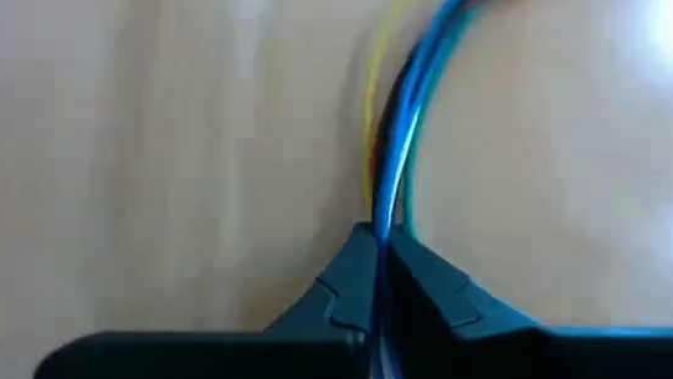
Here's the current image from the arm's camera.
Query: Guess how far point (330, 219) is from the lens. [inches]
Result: ~4.1 inches
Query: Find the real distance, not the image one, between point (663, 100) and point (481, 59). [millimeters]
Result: ~58 millimeters
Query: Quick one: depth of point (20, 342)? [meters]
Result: ~0.094 meters
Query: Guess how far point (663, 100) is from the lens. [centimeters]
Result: ~11.6 centimeters
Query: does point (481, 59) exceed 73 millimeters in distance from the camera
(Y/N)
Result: Y
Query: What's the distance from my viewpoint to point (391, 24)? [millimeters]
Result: ~110 millimeters
